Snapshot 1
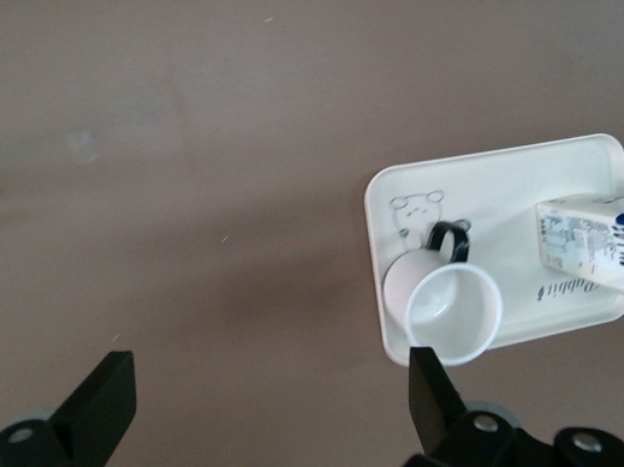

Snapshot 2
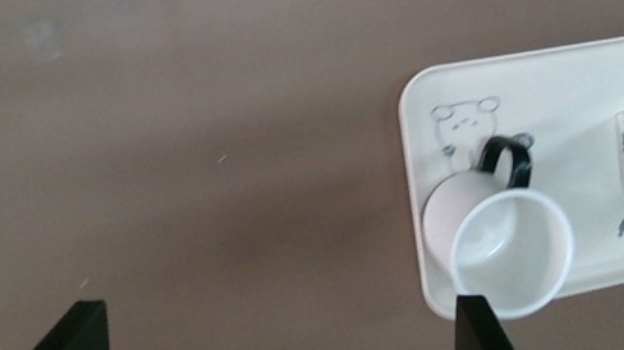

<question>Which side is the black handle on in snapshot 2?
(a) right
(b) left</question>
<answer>a</answer>
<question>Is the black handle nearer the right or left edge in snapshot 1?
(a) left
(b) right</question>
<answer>b</answer>
